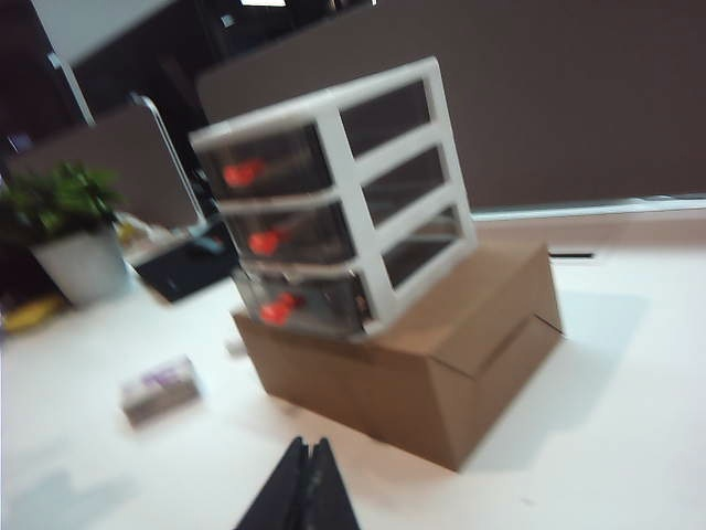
### Could you work out how far sideways the hand needs to shift to line up with the cardboard box at (x=425, y=387)?
Right: 4.8 centimeters

### Distance from the jaw tips to the cardboard box at (x=425, y=387) along the approach axis?
17.2 centimeters

